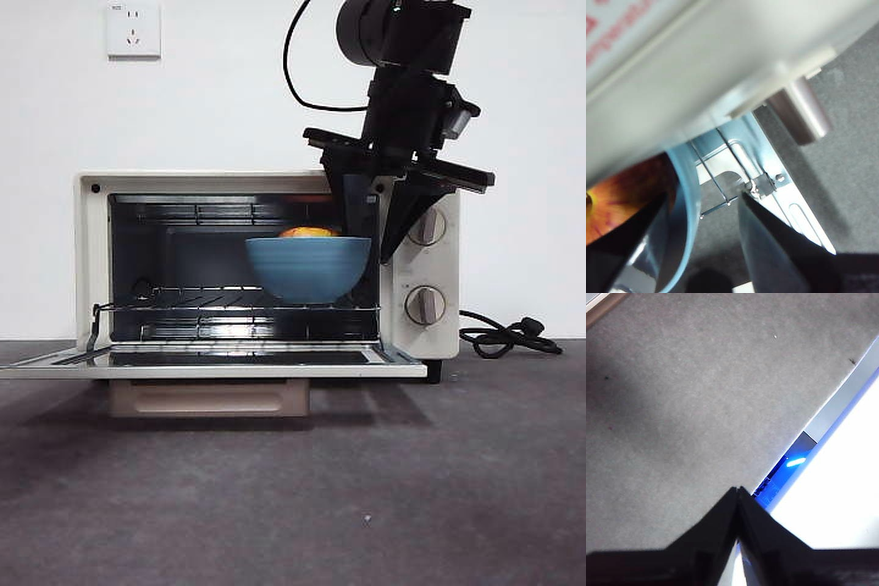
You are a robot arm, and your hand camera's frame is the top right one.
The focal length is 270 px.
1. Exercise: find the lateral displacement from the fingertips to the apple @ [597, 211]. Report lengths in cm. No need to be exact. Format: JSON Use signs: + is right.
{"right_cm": -5}
